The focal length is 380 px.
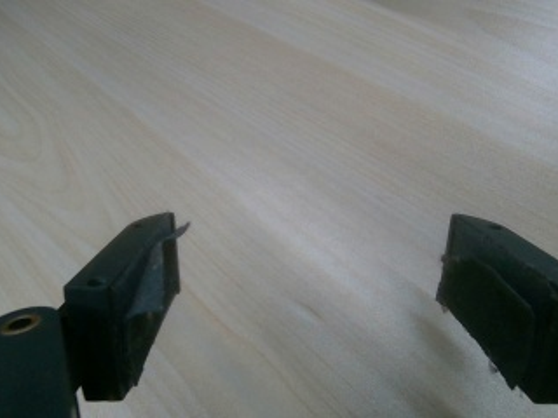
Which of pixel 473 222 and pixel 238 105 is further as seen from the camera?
pixel 238 105

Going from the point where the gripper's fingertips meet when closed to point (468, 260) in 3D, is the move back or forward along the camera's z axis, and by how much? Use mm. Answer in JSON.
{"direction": "back", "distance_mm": 27}

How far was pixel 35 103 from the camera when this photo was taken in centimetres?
20.4

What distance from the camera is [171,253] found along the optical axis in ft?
0.311

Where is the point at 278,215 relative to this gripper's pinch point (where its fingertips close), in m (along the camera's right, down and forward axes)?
(-0.008, -0.004, 0.034)

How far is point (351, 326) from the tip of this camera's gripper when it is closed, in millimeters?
36

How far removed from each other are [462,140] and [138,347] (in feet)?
0.452

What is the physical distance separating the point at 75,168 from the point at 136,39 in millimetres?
93

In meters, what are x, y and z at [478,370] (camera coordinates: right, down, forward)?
(0.058, 0.047, 0.110)

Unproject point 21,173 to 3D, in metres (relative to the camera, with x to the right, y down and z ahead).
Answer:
(-0.123, -0.017, 0.179)

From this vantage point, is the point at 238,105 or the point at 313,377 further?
the point at 238,105

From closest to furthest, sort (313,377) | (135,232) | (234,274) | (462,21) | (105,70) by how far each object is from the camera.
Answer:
(135,232) → (313,377) → (234,274) → (462,21) → (105,70)

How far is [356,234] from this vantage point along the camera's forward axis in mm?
138

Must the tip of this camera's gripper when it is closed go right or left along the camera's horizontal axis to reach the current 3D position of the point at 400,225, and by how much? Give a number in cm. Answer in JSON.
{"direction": "right", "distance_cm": 3.6}

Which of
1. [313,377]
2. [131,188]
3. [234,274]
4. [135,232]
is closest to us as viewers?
[135,232]

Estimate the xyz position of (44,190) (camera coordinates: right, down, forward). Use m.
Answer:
(-0.107, -0.008, 0.171)

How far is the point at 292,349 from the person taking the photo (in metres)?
0.121

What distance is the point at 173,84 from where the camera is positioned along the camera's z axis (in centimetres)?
19.4

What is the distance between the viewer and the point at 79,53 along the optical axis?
0.223m

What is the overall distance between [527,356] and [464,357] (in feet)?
0.156

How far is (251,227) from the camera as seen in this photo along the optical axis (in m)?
0.146

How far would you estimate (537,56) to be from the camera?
167 mm

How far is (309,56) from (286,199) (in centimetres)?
8.4

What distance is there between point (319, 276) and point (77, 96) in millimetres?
165

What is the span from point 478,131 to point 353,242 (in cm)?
7.0

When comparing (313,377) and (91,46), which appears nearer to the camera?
(313,377)

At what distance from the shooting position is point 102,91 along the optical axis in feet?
0.659
